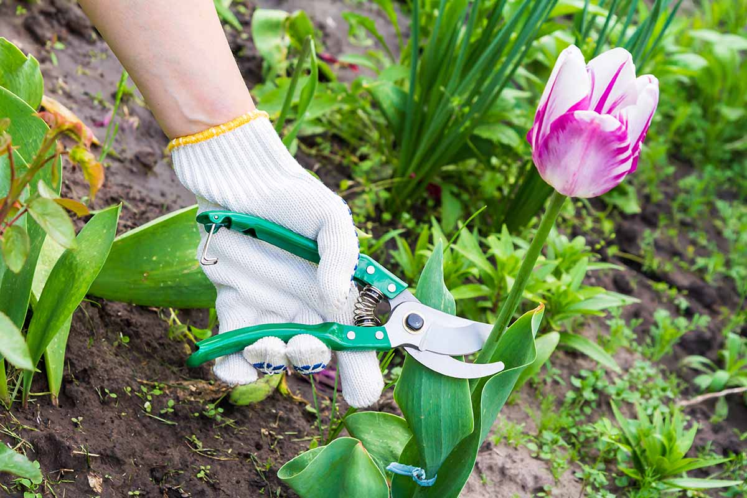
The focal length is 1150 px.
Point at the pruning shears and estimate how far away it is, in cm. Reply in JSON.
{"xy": [368, 329], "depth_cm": 72.0}
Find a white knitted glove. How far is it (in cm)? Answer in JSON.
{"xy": [269, 268], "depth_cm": 76.2}
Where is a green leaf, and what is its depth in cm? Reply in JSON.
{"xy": [432, 385], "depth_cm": 68.4}
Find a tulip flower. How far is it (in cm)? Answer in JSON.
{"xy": [580, 145], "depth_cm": 61.2}
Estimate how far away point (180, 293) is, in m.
0.818
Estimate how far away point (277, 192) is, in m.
0.761
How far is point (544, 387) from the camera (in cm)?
99.9
